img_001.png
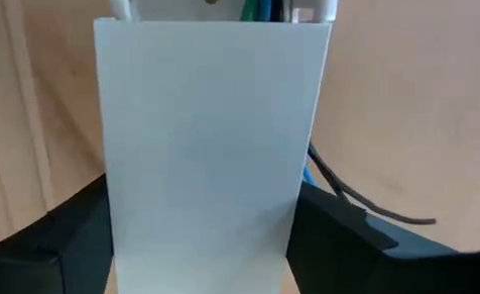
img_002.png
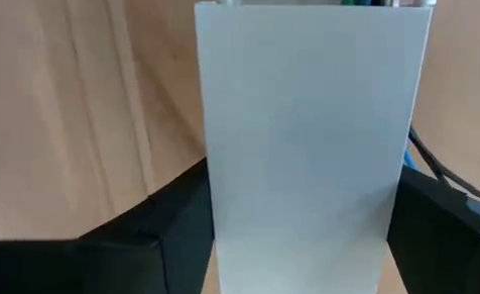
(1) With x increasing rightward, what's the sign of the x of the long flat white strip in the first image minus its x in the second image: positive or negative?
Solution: Negative.
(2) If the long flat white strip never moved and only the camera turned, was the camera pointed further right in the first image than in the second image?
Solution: Yes.
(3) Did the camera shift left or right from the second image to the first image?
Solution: Right.
